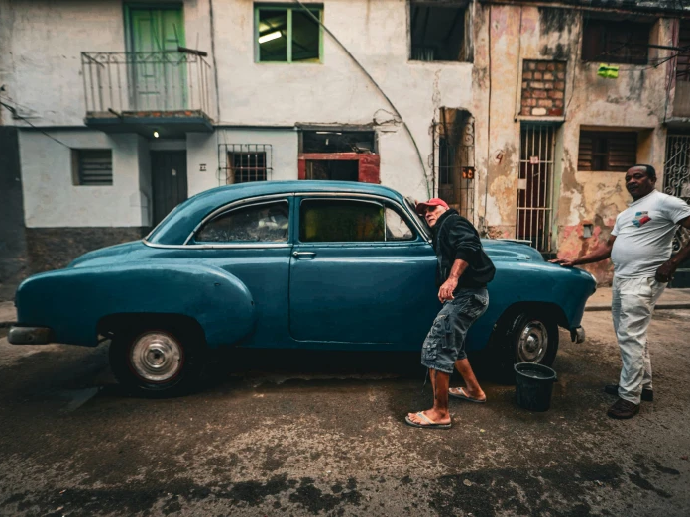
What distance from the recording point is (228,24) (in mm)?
8223

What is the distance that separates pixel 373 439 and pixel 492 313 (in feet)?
5.03

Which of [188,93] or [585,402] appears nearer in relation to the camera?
[585,402]

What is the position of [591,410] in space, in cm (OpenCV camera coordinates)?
(208, 128, 325)

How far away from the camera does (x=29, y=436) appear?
285 cm

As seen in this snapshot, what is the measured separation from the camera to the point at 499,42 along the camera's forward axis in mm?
8824

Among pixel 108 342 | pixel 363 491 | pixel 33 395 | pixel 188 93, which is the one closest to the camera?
pixel 363 491

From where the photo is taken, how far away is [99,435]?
2.85m

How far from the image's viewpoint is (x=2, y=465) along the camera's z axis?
250 centimetres

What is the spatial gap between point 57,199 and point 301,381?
7574 mm

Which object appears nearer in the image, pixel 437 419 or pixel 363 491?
pixel 363 491

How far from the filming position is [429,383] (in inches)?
147

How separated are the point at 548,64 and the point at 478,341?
8.45 metres

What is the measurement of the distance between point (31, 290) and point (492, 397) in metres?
4.01

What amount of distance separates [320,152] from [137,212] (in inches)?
163

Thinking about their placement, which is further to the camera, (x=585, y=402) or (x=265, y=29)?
(x=265, y=29)

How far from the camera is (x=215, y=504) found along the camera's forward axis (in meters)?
2.14

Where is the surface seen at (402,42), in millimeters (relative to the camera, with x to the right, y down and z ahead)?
(1285, -4794, 8554)

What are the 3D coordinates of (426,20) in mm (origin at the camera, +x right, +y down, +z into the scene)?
(2016, -5869, 9514)

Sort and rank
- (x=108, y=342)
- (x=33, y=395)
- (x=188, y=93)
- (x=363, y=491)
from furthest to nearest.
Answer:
(x=188, y=93)
(x=108, y=342)
(x=33, y=395)
(x=363, y=491)

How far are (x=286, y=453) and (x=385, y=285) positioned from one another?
1513mm

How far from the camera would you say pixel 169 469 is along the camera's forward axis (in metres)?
2.45

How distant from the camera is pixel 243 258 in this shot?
11.1 feet
